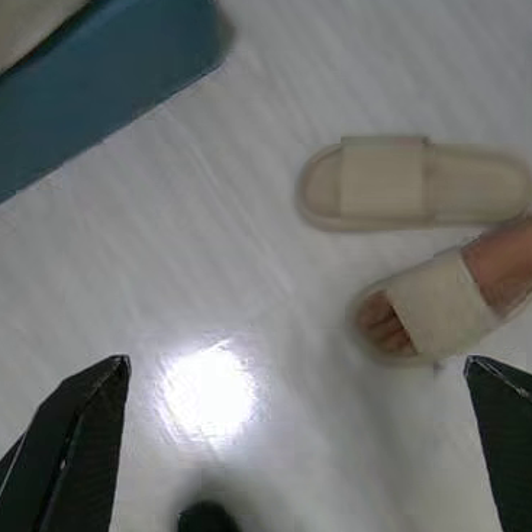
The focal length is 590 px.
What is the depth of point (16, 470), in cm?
7.7
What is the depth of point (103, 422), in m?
0.095
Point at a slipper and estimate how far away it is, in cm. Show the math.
Position in the image: (366, 183)
Endpoints: (415, 138), (415, 226)
Apparent span = 226 − 138 = 88 px
Physical span ≈ 9.9 cm
Distance from the camera = focal length × physical span ÷ apparent span = 590 × 9.9 ÷ 88 = 66.4 cm
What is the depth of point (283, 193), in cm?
65.4
